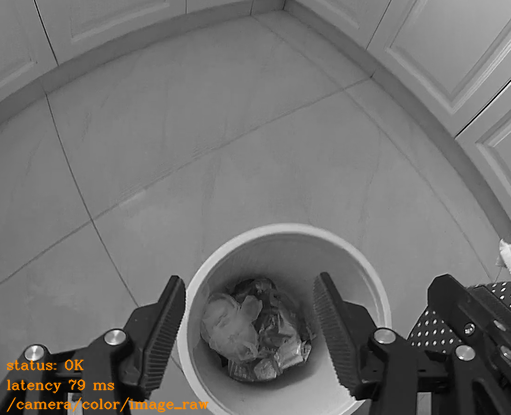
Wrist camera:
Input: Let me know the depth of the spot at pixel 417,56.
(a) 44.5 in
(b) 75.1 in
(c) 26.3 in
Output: c
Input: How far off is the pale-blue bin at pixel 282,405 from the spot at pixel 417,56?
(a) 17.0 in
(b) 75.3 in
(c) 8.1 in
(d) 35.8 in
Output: d
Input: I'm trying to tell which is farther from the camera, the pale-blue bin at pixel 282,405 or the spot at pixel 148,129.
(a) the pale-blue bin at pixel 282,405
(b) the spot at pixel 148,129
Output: b
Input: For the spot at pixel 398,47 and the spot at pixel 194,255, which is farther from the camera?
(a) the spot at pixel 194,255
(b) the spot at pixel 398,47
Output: b
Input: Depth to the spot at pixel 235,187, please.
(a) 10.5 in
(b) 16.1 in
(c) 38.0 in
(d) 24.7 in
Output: d
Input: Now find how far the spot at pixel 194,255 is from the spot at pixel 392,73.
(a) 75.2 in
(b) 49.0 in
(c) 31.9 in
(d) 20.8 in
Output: c
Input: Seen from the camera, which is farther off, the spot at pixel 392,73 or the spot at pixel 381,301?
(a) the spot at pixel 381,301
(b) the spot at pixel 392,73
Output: b
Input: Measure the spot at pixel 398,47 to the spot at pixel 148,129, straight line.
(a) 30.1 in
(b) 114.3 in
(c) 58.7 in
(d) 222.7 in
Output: a
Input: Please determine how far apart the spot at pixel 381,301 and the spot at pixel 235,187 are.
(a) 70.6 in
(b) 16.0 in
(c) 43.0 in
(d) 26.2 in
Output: b
